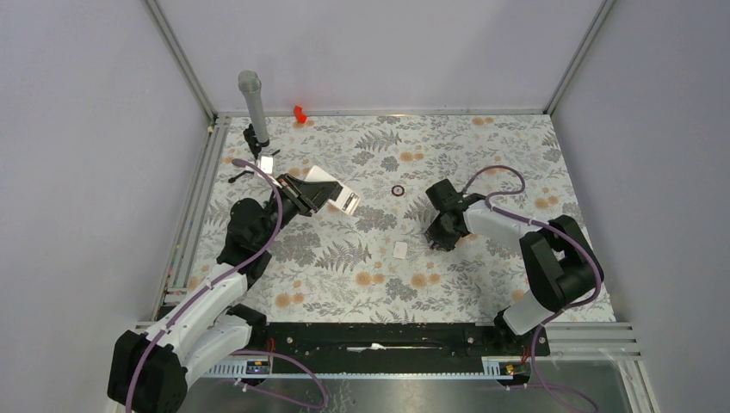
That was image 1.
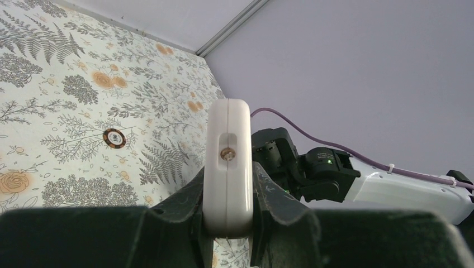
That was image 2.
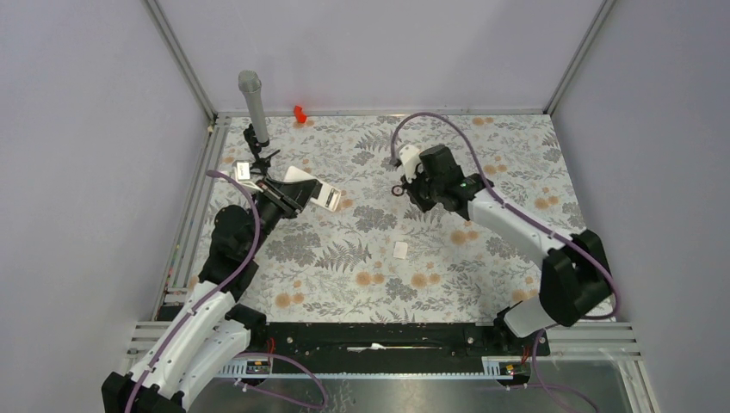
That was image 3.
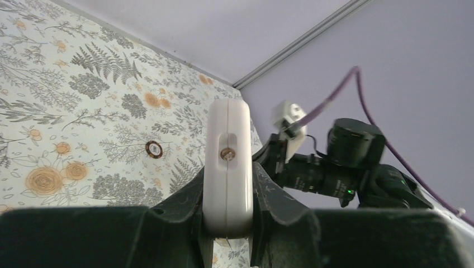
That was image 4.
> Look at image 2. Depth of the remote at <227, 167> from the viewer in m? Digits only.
0.088
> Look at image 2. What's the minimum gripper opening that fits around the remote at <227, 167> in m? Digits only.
0.017
